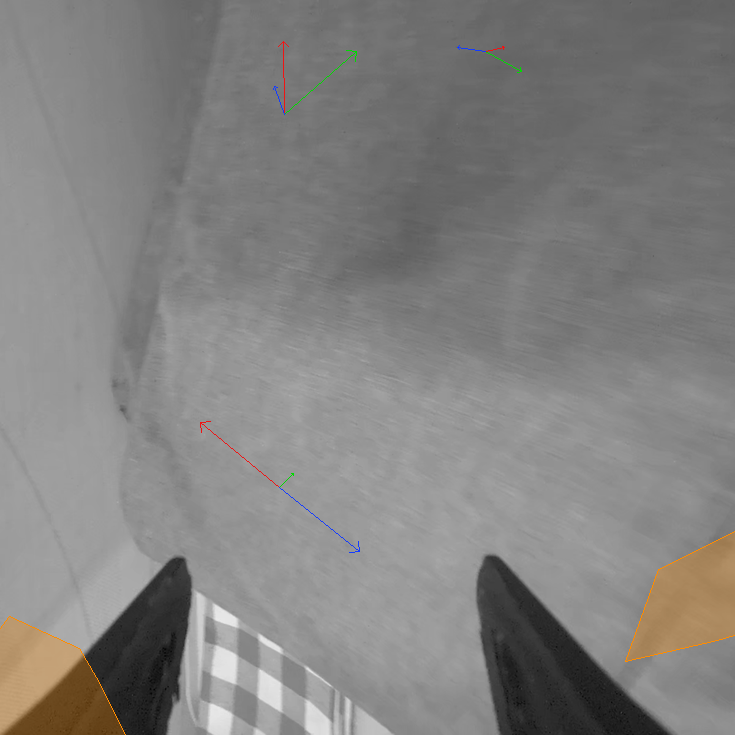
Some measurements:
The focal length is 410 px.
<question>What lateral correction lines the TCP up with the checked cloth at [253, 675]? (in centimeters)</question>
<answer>Left: 6.8 centimetres.</answer>
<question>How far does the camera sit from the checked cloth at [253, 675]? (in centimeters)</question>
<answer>35.5 centimetres.</answer>
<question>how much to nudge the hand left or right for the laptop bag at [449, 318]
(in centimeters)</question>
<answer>Right: 3.9 centimetres.</answer>
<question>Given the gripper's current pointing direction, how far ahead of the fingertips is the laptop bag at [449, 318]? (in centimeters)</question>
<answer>6.6 centimetres.</answer>
